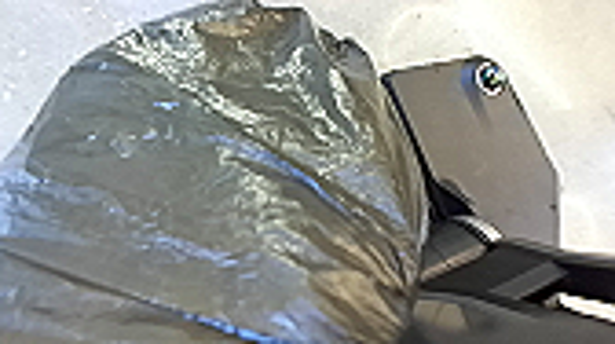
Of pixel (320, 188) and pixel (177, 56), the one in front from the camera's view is pixel (320, 188).
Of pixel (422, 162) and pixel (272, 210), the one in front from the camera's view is pixel (272, 210).
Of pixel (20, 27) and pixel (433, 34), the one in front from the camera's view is pixel (20, 27).
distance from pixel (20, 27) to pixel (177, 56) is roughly 73.9 centimeters
